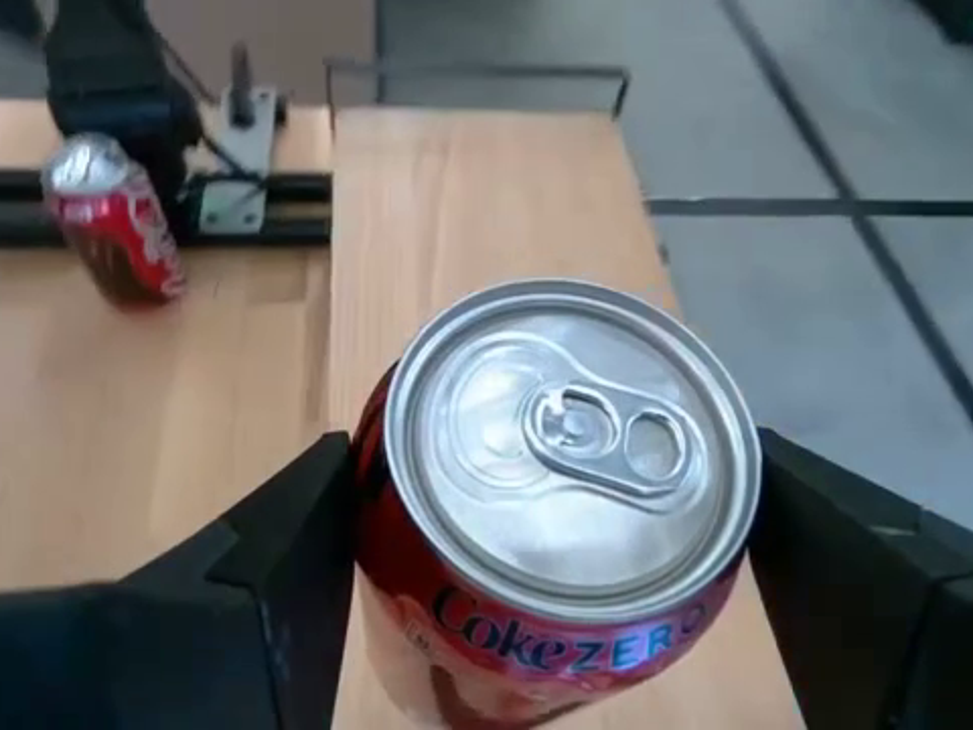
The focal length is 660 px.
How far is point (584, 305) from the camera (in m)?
0.105
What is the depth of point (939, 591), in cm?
6.0
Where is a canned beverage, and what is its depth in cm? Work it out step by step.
Location: (558, 445)
Edges: (361, 511), (756, 495)
Apparent size = √((756 − 361)² + (511 − 495)²) = 395 px
Actual size ≈ 5.6 cm
Depth = focal length × actual size / apparent size = 660 × 5.6 / 395 = 9.4 cm
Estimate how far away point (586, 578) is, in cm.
8.3
